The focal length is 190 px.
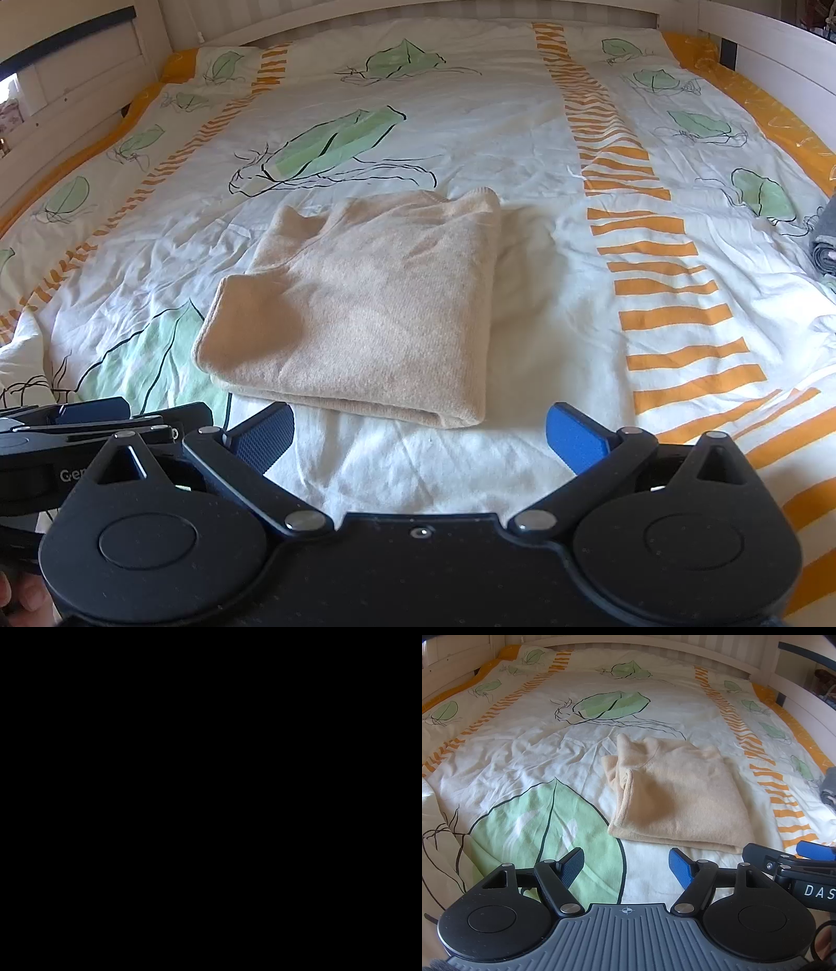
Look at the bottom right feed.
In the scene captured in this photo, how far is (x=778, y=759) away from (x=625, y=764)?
1.513 ft

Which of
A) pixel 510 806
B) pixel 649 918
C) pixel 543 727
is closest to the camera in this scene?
pixel 649 918

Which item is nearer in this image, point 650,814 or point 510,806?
point 650,814

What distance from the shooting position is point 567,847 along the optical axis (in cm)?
20.7

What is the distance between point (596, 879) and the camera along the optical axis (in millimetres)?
185

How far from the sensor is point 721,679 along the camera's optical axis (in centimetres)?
88.4

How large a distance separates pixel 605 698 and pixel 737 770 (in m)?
0.458

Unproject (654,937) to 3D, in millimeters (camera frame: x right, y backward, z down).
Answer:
(8, -48, 39)

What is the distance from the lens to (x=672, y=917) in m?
0.056

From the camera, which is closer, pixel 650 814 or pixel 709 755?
pixel 650 814

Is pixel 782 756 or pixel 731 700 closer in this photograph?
pixel 782 756

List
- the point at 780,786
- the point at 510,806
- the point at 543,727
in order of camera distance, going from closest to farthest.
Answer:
the point at 510,806
the point at 780,786
the point at 543,727

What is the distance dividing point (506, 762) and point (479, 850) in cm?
19.2

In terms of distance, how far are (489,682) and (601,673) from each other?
0.557 meters

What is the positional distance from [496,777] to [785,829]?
51.6 centimetres

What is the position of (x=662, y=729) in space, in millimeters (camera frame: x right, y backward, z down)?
(82, -413, -179)

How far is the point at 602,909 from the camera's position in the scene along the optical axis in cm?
6.1

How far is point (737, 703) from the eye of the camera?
70.1 cm

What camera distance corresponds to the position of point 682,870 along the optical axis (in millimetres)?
107

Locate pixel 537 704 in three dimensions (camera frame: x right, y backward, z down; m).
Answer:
(-0.291, -0.513, -0.337)

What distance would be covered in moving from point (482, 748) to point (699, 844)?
47.8 cm

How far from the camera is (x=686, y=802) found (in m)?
0.223

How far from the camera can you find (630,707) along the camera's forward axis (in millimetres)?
493
